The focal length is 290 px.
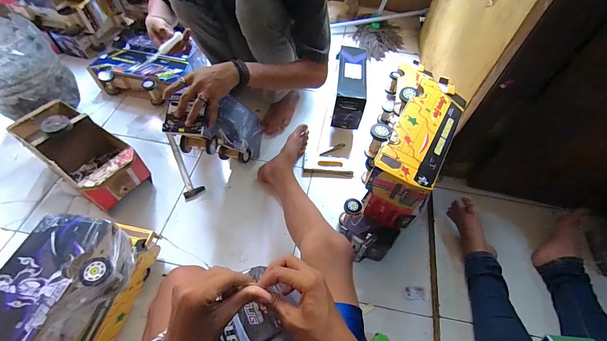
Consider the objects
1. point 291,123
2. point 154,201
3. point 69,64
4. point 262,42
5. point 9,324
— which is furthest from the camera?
point 69,64

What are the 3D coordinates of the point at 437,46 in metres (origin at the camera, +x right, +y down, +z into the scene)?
(0.551, -0.506, 1.160)

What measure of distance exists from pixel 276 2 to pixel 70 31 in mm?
962

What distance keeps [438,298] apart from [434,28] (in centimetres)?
109.3

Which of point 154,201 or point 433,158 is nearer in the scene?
point 433,158

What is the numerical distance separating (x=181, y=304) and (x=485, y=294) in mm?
701

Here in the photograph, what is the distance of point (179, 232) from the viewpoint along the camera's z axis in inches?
33.84

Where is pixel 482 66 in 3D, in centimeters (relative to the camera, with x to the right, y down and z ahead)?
(46.7, -27.1, 73.6)

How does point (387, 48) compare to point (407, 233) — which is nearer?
point (407, 233)

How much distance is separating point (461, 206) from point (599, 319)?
0.380 metres

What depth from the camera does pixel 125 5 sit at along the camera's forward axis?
120.1cm

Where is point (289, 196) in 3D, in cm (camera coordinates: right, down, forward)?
(-3.7, 7.2, 78.3)

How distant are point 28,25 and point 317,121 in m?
0.949

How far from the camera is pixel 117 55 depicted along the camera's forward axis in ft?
3.687

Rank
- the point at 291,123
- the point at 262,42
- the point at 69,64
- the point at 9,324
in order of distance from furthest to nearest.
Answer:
the point at 69,64 > the point at 291,123 > the point at 262,42 > the point at 9,324

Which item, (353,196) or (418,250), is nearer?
(418,250)

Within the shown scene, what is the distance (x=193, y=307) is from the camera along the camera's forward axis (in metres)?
0.308

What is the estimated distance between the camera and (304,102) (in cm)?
115.3

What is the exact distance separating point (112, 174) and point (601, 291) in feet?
4.697

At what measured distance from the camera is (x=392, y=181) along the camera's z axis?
0.615 meters

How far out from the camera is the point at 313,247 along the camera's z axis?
0.561m

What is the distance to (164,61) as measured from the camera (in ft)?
3.652

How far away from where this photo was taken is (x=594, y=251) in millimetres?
812
